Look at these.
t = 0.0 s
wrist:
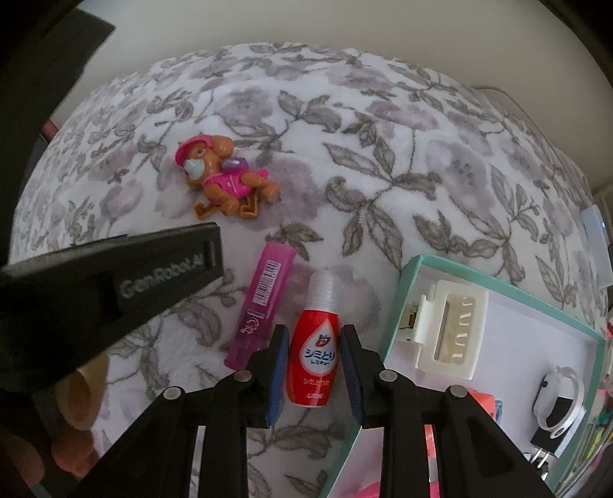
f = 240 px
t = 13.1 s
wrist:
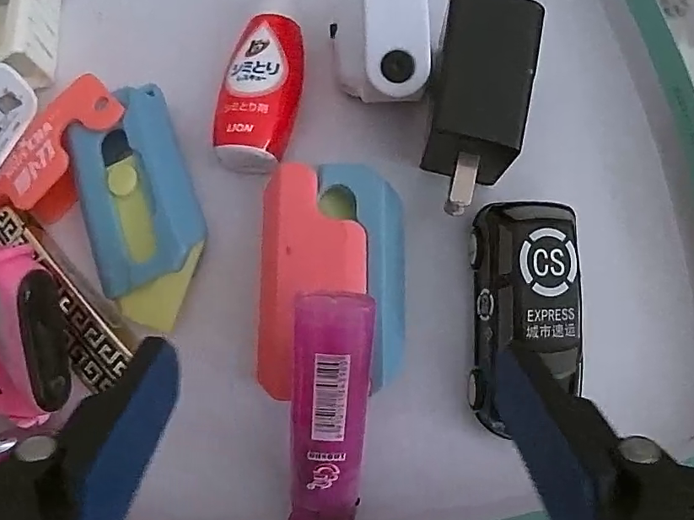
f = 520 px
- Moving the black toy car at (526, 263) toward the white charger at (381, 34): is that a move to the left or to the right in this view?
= left
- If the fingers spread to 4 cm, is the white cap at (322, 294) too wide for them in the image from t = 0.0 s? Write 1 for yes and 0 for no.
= 0
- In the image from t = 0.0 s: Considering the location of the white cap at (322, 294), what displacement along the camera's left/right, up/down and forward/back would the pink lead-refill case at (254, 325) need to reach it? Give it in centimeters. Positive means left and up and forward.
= (-3.8, +1.8, -0.2)
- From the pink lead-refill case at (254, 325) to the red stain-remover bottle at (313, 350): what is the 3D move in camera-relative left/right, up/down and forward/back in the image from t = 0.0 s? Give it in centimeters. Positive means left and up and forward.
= (-3.4, -0.7, -1.9)
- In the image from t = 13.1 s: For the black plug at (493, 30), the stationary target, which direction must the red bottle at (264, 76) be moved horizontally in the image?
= right
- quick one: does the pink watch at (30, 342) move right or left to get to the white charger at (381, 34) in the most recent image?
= right
